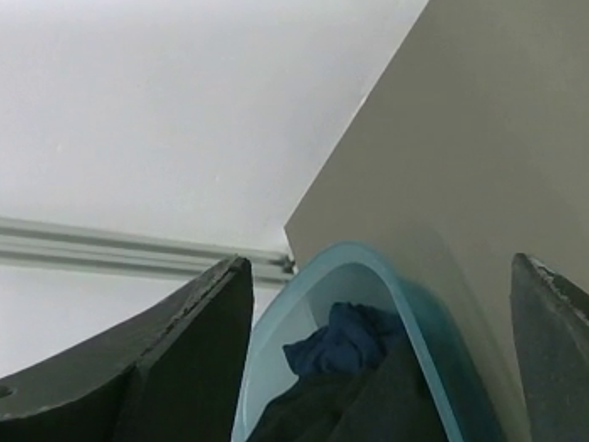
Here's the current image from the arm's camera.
Looking at the spot at 196,262 and the spot at 107,333, the camera sits closer to the spot at 107,333.
Looking at the spot at 291,351 and the spot at 556,228, the camera sits closer to the spot at 556,228.
Looking at the spot at 188,425 and the spot at 404,210, the camera sits closer to the spot at 188,425.
The spot at 255,97 lies at roughly 600 mm from the camera.
The spot at 188,425 lies at a distance from the spot at 107,333 of about 19 mm.
The real-world distance between the spot at 196,262 and the spot at 255,97 is approximately 197 mm.
